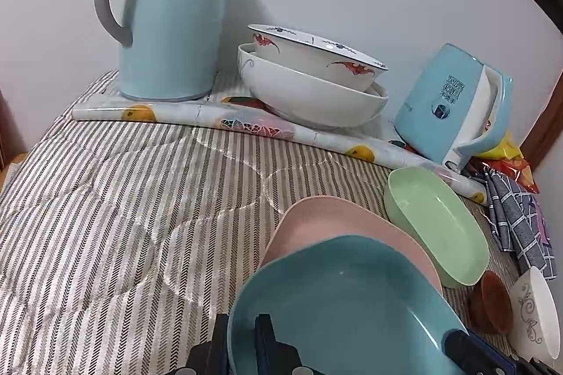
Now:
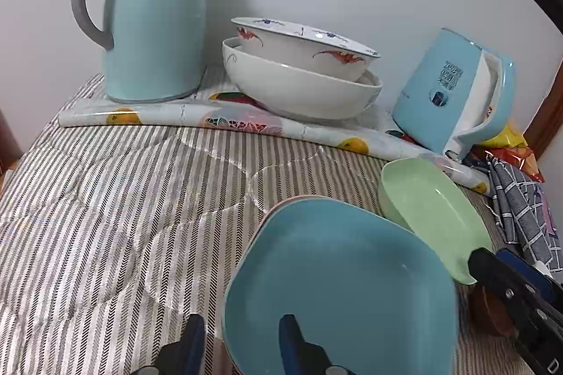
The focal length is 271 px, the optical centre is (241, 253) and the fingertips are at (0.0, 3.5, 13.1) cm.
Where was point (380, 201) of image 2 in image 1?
[386, 206]
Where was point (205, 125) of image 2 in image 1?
[220, 127]
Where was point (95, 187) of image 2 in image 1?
[111, 180]
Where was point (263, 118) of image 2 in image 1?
[275, 123]
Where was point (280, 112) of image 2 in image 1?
[292, 118]
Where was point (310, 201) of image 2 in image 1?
[324, 202]
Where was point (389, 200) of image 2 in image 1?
[395, 204]
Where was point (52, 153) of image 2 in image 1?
[64, 144]
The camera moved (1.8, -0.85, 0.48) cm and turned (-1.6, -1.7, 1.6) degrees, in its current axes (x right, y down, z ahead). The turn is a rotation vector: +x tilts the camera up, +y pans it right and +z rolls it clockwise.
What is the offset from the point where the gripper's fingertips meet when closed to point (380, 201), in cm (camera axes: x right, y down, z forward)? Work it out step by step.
Match in image 1: (386, 206)
Lens distortion: too large to triangulate
Estimated depth ~ 22.3 cm
Right of the camera ~ 12.9 cm
Down from the camera ~ -4.8 cm
From the fingertips = (right, down, depth) - fingertips = (12.9, -4.8, 22.3) - (0.0, 3.5, 13.1) = (12.9, -8.3, 9.2) cm
Is that point where the fingertips would close? no
